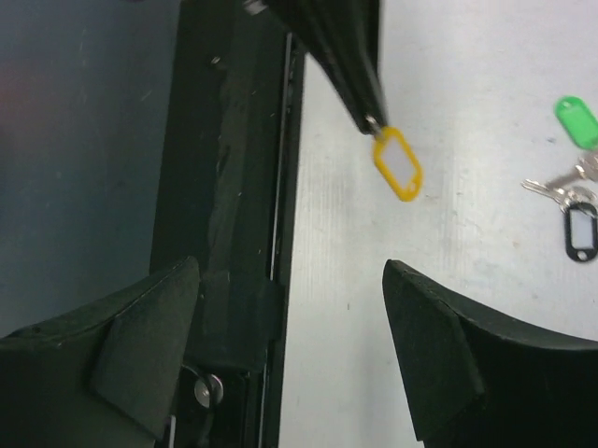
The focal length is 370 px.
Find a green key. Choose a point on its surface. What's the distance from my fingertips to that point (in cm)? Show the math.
Where the fingertips would meet: at (289, 269), depth ≈ 14.9 cm
Green key: at (580, 123), depth ≈ 30.1 cm
Forward = object depth − fingertip depth = 30.1 − 14.9 = 15.2 cm
Right of the fingertips ≈ 23.8 cm
Down from the fingertips ≈ -10.1 cm
Total distance = √(forward² + right² + down²) = √(15.2² + 23.8² + (-10.1)²) = 30.0 cm
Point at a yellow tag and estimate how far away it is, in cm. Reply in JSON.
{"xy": [387, 135], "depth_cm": 17.5}
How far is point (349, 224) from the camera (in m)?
0.343
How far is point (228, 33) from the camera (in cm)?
41.2
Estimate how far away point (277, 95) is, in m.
0.385
